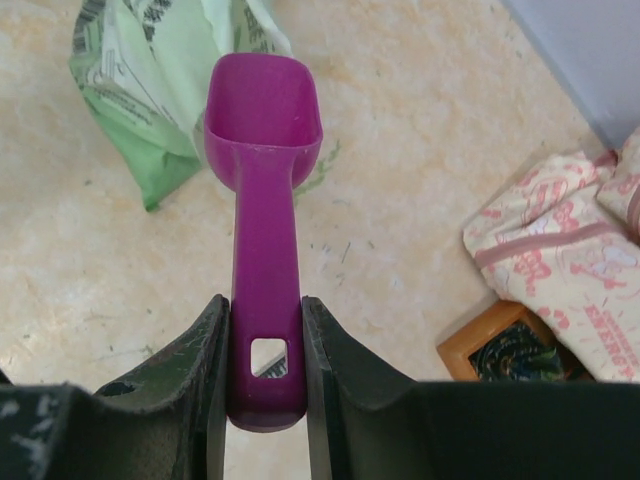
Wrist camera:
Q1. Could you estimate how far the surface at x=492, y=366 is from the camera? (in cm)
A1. Estimated at 46.0 cm.

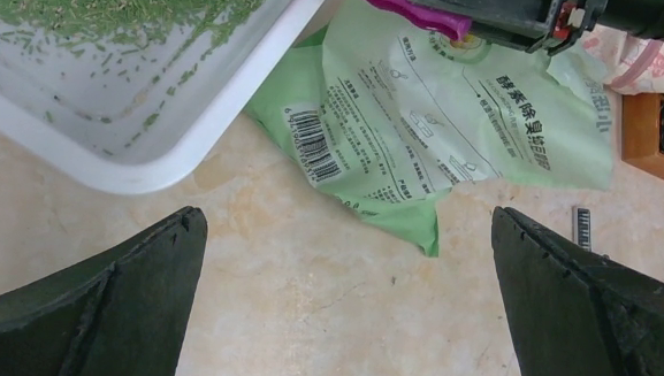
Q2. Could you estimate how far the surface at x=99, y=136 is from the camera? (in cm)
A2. Estimated at 38.2 cm.

